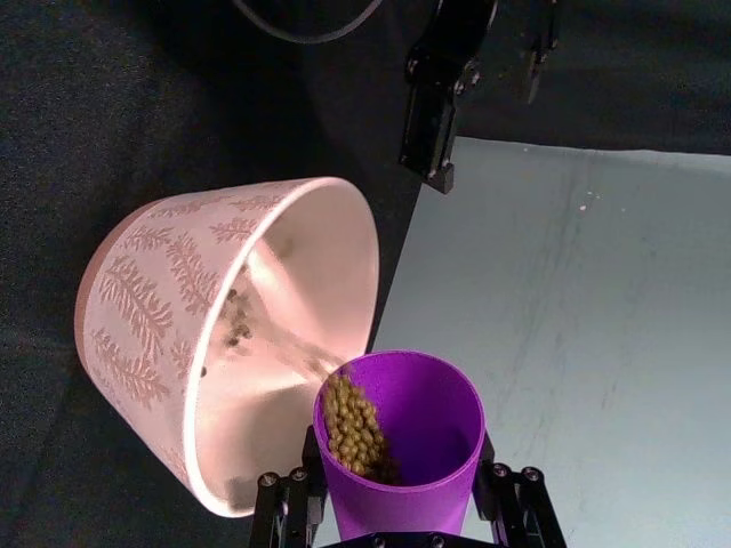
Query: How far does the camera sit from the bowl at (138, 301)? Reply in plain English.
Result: Along the camera's viewing axis, the bowl at (138, 301) is 14.3 cm out.
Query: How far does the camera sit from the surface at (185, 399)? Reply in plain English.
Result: Along the camera's viewing axis, the surface at (185, 399) is 12.4 cm out.
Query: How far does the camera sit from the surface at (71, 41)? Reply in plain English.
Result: Along the camera's viewing axis, the surface at (71, 41) is 14.5 cm out.
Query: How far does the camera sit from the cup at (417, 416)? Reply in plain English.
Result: Along the camera's viewing axis, the cup at (417, 416) is 16.4 cm out.
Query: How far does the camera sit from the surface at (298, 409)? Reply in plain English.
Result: Along the camera's viewing axis, the surface at (298, 409) is 22.9 cm out.
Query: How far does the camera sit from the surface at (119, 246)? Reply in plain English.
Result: Along the camera's viewing axis, the surface at (119, 246) is 16.4 cm out.
